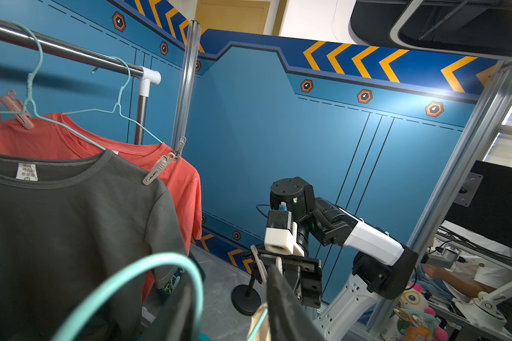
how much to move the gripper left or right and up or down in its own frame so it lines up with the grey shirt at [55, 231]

0.312 m left, 0.158 m down.

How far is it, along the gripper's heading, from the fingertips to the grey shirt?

About 0.190 m.

